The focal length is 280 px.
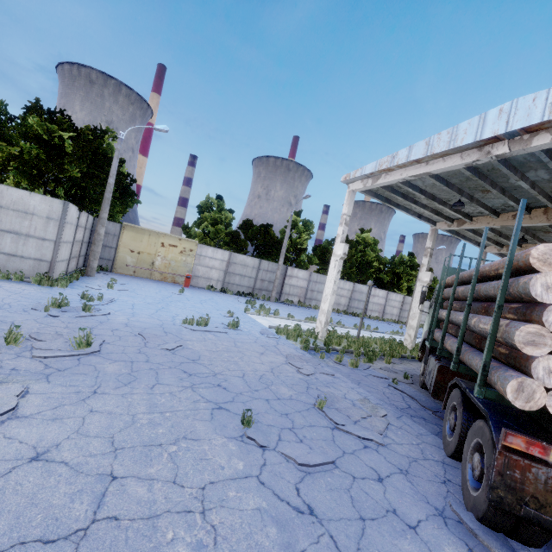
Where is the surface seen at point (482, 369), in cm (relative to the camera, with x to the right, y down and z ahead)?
(261, 118, 349)

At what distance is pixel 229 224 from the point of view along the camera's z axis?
33.7 metres

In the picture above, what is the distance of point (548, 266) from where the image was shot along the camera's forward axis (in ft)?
9.98

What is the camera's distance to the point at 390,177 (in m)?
11.8

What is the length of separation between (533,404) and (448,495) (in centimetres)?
229

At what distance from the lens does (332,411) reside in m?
5.96

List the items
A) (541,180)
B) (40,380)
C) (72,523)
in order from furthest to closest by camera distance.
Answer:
(541,180)
(40,380)
(72,523)

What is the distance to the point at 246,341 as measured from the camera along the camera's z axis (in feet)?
32.9

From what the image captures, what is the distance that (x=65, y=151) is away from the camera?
13867mm

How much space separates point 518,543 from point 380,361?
8.42 meters

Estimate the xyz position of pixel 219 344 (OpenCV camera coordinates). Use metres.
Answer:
(-1.84, 2.23, 8.98)

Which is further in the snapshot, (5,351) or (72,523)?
(5,351)

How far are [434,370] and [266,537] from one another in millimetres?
5463

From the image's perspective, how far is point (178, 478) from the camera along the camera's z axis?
3289mm

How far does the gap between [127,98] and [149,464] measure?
9813cm

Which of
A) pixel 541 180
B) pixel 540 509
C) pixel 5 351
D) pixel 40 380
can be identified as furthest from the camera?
pixel 541 180

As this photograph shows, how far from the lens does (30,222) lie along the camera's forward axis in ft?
39.5

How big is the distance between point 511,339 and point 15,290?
13769 millimetres

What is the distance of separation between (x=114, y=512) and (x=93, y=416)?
176 centimetres

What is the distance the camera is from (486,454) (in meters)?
3.66

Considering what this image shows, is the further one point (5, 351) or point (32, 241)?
point (32, 241)

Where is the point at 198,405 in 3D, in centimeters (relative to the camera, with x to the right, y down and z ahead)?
(-140, 235, 499)
